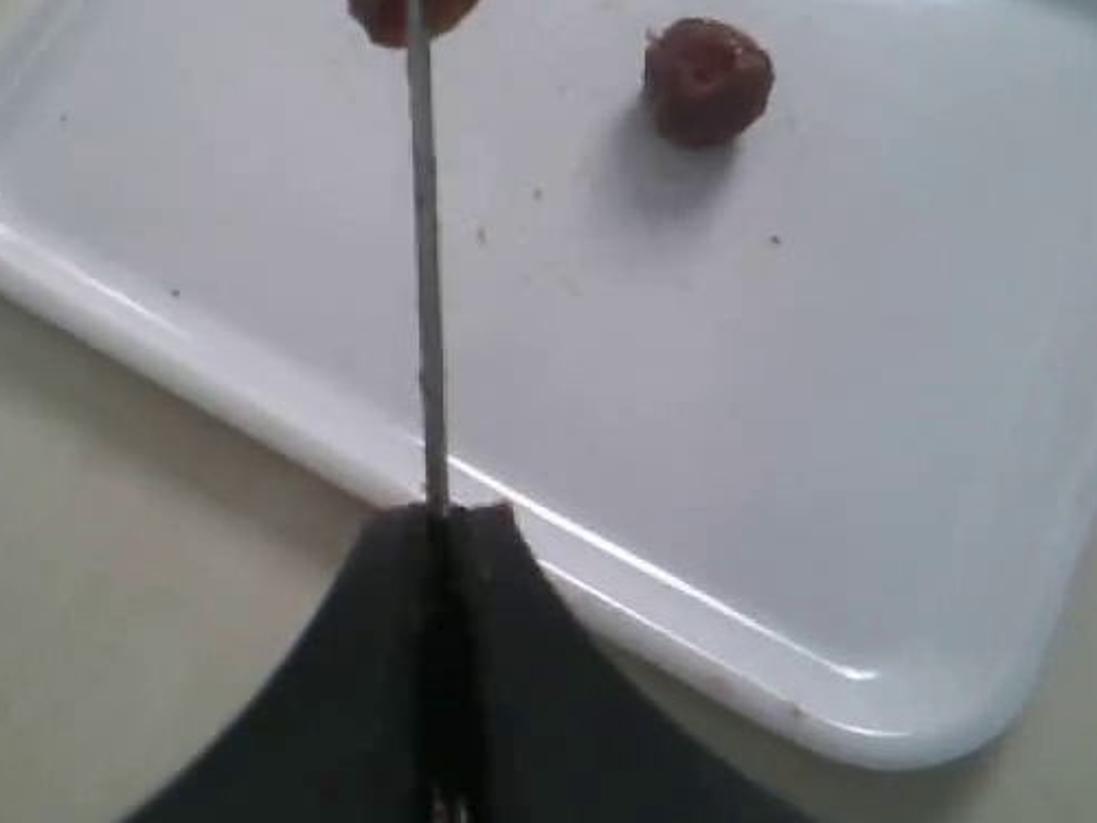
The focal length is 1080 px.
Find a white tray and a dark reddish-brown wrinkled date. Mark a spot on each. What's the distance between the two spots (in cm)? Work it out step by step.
White tray: at (808, 464), depth ≈ 21.8 cm
Dark reddish-brown wrinkled date: at (711, 75), depth ≈ 22.7 cm
Gap in the image plane ≈ 8.2 cm
Depth gap = 22.7 - 21.8 = 0.9 cm
Total distance = √(gap in the image plane² + depth gap²) = √(8.2² + 0.9²) = 8.2 cm
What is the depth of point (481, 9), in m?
0.26
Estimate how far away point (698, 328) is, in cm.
23.0
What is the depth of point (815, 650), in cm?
20.4
